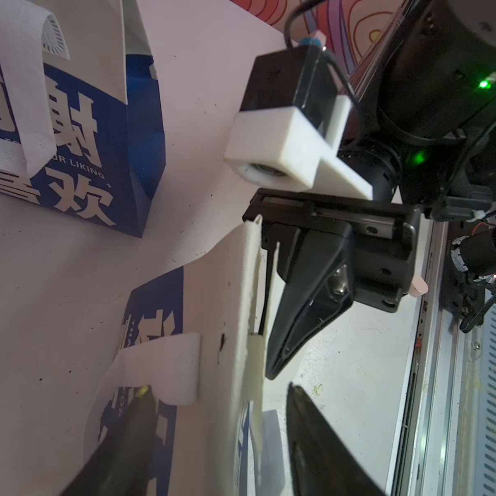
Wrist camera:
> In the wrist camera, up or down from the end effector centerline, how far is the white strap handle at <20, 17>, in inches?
up: 4.8
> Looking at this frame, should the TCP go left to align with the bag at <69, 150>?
Yep.
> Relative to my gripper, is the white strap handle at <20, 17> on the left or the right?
left
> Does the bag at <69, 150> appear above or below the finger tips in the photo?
Above.
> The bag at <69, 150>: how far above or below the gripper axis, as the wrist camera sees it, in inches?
up: 1.8
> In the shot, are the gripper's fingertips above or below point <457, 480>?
Above.
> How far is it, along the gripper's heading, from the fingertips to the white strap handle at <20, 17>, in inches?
4.7
